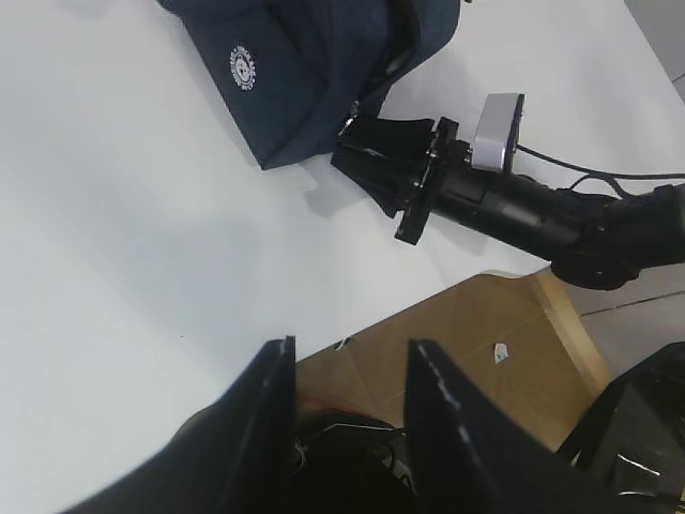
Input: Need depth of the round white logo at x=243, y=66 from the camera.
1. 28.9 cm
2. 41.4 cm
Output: 2.
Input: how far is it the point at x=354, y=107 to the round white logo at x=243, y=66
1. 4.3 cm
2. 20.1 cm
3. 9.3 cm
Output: 3.
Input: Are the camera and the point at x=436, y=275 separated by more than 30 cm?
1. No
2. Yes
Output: 2.
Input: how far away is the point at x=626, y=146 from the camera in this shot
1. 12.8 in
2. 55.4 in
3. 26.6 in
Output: 3.
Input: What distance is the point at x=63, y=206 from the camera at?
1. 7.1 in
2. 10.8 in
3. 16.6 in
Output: 3.
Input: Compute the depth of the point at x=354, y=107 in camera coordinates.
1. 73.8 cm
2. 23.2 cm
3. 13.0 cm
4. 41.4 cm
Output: 4.
